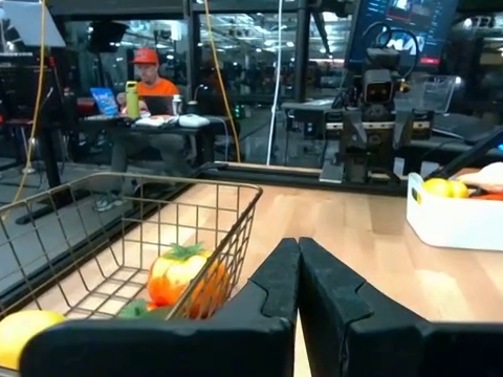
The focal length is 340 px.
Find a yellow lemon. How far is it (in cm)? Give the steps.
Pixel: (436, 186)
Edge pixels: (424, 185), (450, 188)
Size in pixels = √((450 − 424)² + (188 − 185)²) = 26 px
Real size ≈ 3.8 cm
Distance = focal length × real size / size in pixels = 340 × 3.8 / 26 = 49.7 cm
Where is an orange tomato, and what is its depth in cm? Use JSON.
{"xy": [177, 266], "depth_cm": 32.5}
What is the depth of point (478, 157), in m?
0.671
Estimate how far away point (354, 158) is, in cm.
73.9
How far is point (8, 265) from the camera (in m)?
1.904
